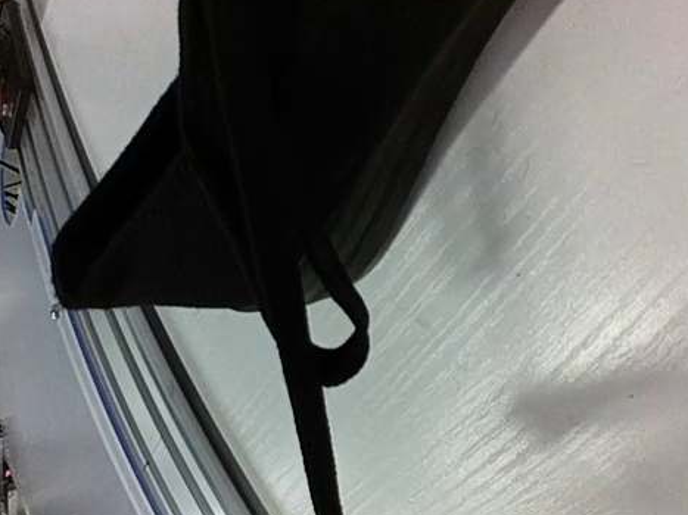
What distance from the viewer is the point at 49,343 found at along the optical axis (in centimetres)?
33.2

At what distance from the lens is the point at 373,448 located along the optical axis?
5.66 inches

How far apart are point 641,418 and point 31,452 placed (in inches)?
21.57

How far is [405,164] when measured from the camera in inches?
4.58

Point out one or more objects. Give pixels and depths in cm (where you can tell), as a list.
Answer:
- shoe [279, 99]: 8.6 cm
- black lace [308, 406]

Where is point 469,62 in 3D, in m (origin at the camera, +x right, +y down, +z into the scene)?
(0.029, -0.046, 0.110)

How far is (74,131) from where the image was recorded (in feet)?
0.97

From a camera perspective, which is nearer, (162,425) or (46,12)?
(162,425)

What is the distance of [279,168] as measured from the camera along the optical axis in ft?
0.28

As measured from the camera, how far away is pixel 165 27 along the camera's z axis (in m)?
0.21

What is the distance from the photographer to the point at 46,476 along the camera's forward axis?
40.4 centimetres

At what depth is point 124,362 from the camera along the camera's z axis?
23.2 cm

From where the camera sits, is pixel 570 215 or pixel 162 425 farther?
pixel 162 425

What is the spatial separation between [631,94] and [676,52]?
1.4cm

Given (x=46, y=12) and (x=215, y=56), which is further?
(x=46, y=12)

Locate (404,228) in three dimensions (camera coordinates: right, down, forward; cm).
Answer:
(1.6, -0.8, 13.2)

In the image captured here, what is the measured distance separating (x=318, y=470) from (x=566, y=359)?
0.195ft

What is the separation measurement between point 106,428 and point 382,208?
8.67 inches
